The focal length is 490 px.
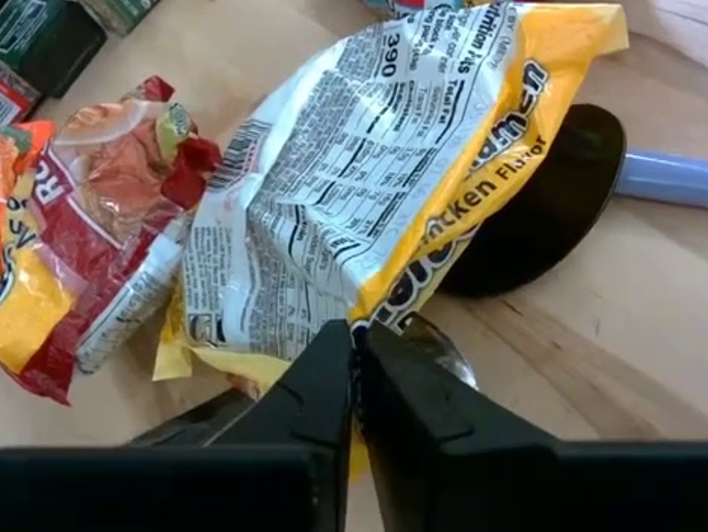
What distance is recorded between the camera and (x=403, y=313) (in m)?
0.129

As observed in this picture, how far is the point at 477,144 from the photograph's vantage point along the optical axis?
130 millimetres

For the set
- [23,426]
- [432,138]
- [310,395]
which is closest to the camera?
[310,395]

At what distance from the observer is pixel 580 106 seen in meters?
0.155

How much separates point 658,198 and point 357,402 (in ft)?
0.383

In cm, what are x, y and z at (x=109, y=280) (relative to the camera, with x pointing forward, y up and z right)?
(15.4, -0.5, -8.0)

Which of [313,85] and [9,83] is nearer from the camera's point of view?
[313,85]

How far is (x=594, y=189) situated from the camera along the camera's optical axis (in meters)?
0.145

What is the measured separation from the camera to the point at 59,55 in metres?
0.303

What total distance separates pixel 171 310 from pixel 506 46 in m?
0.132

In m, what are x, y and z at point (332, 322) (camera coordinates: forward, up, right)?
(0.104, -0.012, -0.005)

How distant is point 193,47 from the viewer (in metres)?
0.279

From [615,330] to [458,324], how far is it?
0.044 m

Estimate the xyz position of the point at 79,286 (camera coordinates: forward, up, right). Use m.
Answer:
(0.152, -0.007, -0.089)

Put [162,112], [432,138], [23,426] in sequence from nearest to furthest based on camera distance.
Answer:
[432,138] → [162,112] → [23,426]

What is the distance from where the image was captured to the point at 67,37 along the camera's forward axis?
11.95 inches

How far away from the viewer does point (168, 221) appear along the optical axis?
159 millimetres

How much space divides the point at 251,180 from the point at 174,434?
0.100m

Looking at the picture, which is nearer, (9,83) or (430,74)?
(430,74)

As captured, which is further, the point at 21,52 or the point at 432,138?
the point at 21,52

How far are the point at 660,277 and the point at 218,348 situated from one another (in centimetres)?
13.1

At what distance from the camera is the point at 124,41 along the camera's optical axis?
0.311m

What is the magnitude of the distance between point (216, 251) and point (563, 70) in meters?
0.114
